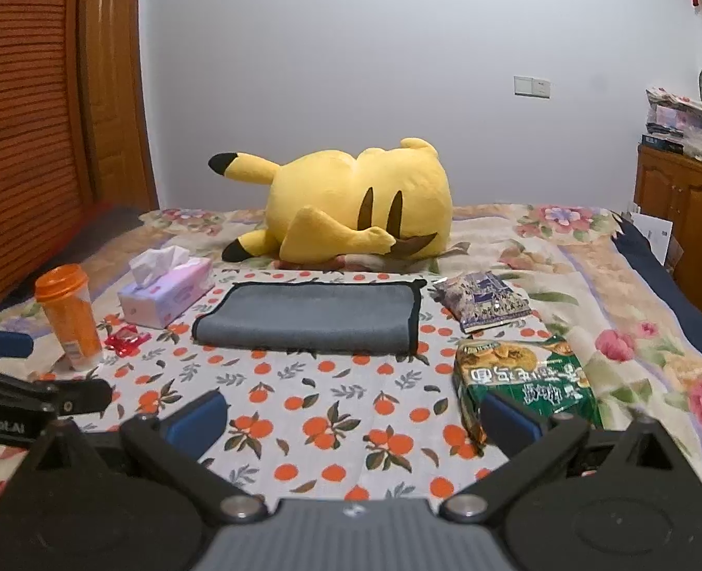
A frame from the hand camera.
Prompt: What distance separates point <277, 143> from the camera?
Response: approximately 181 centimetres

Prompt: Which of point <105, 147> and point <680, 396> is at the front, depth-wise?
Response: point <680, 396>

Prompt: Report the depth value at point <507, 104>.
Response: approximately 153 centimetres

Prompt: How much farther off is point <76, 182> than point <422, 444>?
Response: approximately 56 centimetres

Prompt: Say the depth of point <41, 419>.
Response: approximately 12 centimetres

